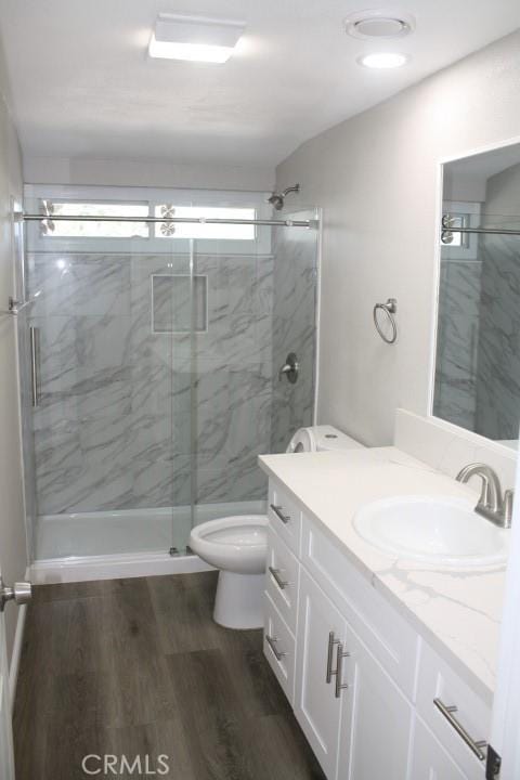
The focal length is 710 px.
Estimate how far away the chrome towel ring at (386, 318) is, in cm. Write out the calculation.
Endpoints: (388, 298), (389, 345)
Physical size ≈ 18.1 cm
Size in the image = √((389 − 388)² + (345 − 298)²) = 47 px
Distance from the camera = focal length × physical size / size in the image = 710 × 18.1 / 47 = 273.4 cm
